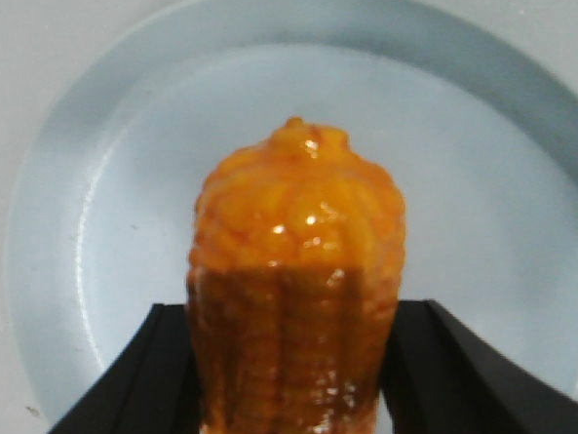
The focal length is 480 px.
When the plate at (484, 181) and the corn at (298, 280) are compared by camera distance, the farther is the plate.
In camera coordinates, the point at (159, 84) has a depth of 14.2 centimetres.
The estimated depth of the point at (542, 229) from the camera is 12.5 centimetres.
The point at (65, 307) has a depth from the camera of 16.3 centimetres.
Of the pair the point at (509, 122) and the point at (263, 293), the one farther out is the point at (509, 122).
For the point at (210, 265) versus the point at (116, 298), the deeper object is the point at (116, 298).
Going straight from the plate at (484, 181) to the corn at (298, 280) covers 6.8 centimetres.
